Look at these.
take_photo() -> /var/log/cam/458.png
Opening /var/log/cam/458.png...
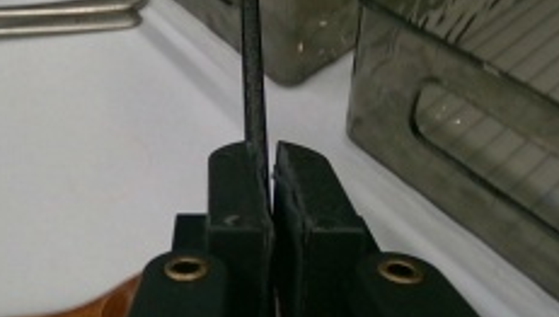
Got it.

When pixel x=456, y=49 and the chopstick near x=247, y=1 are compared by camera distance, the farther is pixel x=456, y=49.
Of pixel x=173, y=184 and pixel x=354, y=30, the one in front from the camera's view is pixel x=173, y=184.
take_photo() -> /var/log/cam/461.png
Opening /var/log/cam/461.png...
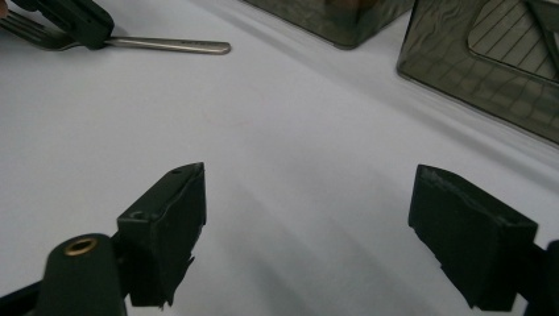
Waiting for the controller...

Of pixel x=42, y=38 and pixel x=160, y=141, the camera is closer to pixel x=160, y=141.
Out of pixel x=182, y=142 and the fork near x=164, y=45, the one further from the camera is the fork near x=164, y=45.
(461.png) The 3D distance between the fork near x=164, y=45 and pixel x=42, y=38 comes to 0.11 metres.
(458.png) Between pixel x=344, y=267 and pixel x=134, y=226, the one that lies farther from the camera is pixel x=134, y=226.
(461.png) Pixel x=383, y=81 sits 0.19 metres from the camera.
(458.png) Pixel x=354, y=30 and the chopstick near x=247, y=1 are 0.14 metres apart.
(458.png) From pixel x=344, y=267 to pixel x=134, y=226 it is 0.16 metres.
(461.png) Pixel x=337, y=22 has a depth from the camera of 0.20 metres.
